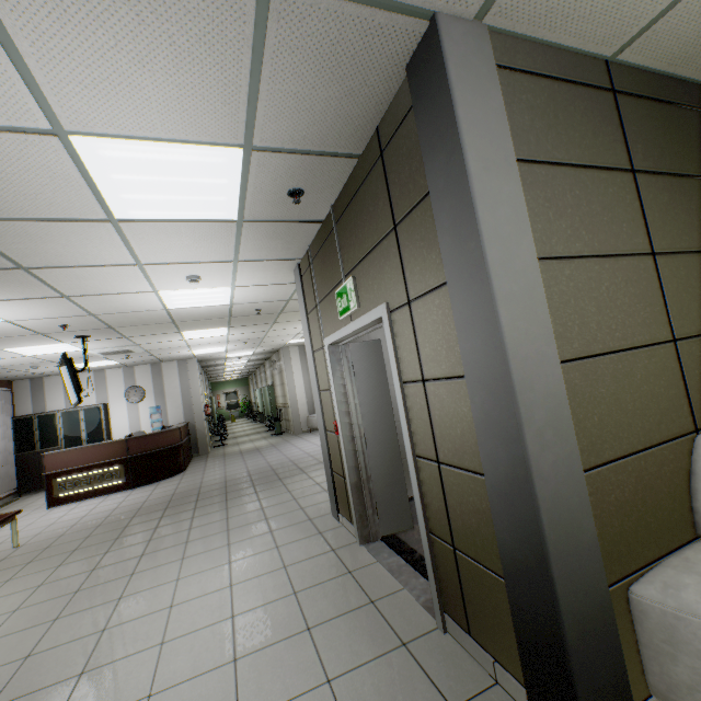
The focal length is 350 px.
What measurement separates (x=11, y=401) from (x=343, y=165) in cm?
1230

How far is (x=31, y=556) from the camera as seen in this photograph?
487 cm

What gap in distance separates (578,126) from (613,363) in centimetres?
129

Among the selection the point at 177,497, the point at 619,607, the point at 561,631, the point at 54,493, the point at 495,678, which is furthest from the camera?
the point at 54,493

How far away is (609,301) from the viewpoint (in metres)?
1.80

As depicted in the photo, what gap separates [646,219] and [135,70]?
2.79 meters

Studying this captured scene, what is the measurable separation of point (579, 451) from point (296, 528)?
3644 mm

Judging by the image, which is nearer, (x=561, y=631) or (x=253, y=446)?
(x=561, y=631)

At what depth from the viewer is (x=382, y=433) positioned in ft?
12.5

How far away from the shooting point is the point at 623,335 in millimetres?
1805

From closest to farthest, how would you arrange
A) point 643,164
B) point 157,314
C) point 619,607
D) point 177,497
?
point 619,607, point 643,164, point 157,314, point 177,497

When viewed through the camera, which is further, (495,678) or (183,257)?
(183,257)

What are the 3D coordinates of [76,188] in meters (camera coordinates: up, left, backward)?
(1.11, 1.89, -2.41)

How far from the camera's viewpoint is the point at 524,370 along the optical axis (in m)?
1.51

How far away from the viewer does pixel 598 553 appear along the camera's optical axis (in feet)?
4.96

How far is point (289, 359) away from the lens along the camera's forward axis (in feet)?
43.5

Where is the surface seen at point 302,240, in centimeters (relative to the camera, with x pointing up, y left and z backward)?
(122, 53, -388)

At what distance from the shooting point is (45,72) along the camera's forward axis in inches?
62.7

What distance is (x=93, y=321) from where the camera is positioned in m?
5.64

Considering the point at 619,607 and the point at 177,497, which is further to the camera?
the point at 177,497

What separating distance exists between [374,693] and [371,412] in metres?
2.26

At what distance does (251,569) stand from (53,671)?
1509 millimetres

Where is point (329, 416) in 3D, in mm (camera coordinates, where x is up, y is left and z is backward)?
(-795, 256, -4203)
